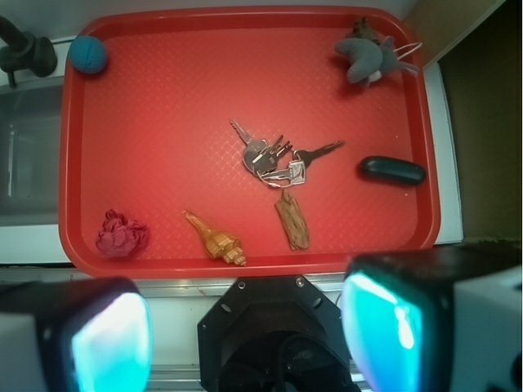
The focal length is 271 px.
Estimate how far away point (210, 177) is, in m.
0.297
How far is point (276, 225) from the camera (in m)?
0.294
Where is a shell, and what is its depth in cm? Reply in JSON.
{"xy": [216, 239], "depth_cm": 27.9}
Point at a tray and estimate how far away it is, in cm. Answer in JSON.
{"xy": [72, 164], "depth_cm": 28.8}
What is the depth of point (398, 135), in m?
0.304
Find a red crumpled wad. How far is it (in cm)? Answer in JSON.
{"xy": [121, 234], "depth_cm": 26.9}
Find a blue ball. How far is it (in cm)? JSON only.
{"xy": [88, 53], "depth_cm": 28.4}
